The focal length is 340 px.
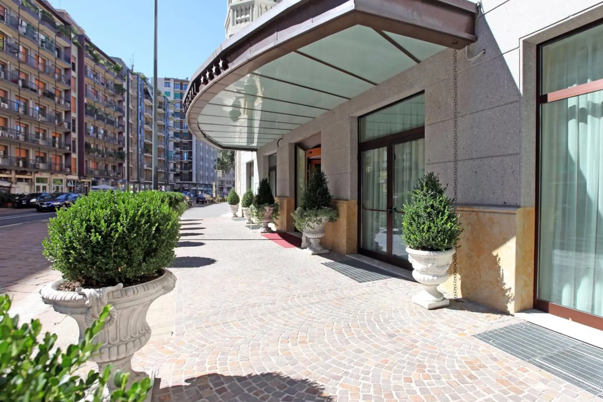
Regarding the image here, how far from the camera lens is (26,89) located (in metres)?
34.7

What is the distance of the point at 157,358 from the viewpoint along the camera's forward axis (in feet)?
10.7

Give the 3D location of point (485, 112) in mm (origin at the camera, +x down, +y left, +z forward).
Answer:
(-1165, -2445, 4342)

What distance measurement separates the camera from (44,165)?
124 feet

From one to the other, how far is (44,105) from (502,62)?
45833 millimetres

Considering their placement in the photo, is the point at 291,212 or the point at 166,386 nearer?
the point at 166,386

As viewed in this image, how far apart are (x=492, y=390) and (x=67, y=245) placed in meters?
3.35

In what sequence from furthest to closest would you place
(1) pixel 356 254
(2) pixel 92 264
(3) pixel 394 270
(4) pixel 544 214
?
(1) pixel 356 254 > (3) pixel 394 270 > (4) pixel 544 214 > (2) pixel 92 264

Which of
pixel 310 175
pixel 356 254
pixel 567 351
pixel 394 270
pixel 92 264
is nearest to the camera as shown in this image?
pixel 92 264

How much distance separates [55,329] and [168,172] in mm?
73919

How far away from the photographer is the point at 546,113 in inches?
154

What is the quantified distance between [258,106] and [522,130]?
18.3 feet

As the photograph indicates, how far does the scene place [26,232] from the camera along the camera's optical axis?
43.7ft

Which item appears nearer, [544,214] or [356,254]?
[544,214]

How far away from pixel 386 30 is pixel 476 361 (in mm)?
3704

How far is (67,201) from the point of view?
2615 cm

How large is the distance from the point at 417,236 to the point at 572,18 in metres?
2.86

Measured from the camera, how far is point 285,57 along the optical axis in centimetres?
504

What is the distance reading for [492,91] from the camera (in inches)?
167

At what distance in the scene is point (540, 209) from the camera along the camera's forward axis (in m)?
3.96

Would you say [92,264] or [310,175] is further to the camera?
[310,175]

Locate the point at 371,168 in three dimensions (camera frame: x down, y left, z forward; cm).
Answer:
(-73, -157, 741)

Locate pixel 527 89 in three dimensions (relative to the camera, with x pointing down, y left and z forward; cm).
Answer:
(-134, -272, 391)
